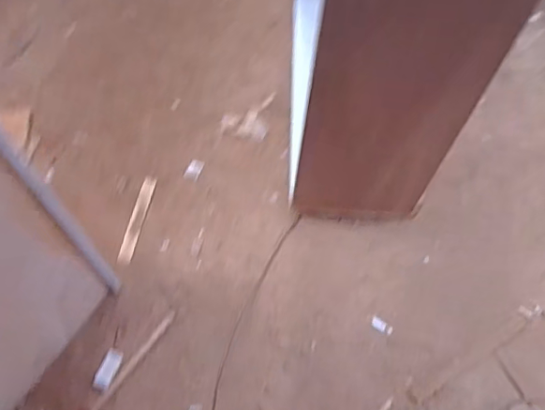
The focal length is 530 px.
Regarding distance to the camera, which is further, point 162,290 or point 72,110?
point 72,110

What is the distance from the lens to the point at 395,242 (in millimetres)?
1666

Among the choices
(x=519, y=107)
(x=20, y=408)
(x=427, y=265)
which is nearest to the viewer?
(x=20, y=408)

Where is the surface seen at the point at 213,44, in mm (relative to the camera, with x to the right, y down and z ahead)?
(-234, -640, 2106)

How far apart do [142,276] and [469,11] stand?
115.1cm

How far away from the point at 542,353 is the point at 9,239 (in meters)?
1.428

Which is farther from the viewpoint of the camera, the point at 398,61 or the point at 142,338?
the point at 142,338

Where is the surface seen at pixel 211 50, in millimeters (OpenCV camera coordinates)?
(-243, -612, 2088)

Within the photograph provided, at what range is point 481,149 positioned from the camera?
5.802ft

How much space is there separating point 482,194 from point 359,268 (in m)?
0.486

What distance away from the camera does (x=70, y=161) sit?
1809mm

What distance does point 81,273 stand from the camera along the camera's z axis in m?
1.430

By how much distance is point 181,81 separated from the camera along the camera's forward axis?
6.505ft

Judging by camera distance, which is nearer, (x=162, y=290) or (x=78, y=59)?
(x=162, y=290)

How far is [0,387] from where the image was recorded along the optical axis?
4.522 feet

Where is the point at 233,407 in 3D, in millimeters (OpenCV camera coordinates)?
(-104, 543, 1421)

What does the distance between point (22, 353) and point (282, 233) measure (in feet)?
2.630

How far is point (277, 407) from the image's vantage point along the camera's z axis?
4.614ft

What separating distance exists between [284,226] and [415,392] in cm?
62.0

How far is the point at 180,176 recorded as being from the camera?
1791 millimetres

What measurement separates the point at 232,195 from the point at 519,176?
3.109 feet

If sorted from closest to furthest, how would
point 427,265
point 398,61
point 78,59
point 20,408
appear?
1. point 398,61
2. point 20,408
3. point 427,265
4. point 78,59

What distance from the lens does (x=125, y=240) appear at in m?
1.684
